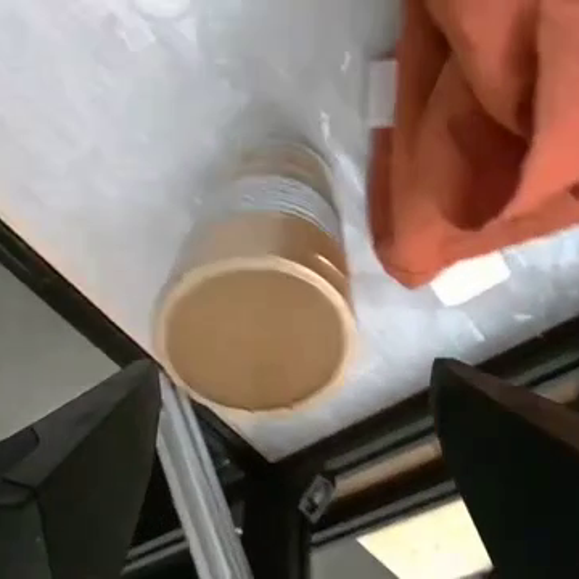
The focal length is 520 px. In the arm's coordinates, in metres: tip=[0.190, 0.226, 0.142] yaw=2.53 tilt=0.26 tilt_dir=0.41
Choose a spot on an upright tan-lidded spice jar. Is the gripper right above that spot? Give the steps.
Upright tan-lidded spice jar: pixel (258, 328)
Going straight down, the gripper lands at: (308, 288)
Offset right in the picture: about -0.014 m
Offset up in the picture: about -0.016 m
Picture right, in the arm's axes = (cos(yaw), sin(yaw)) = (cos(2.53), sin(2.53)) = (-0.819, 0.574)
Picture up, in the arm's axes = (-sin(yaw), cos(yaw)) = (-0.574, -0.819)
Move = offset right * picture right + offset up * picture up = -0.014 * (-0.819, 0.574) + (-0.016) * (-0.574, -0.819) = (0.021, 0.005) m
Target = tip + move = (0.190, 0.226) + (0.021, 0.005) = (0.211, 0.231) m
Length of the move = sqrt(0.021^2 + 0.005^2) = 0.022 m
Lined up (within 0.02 m)? 0.022 >= 0.02, so no
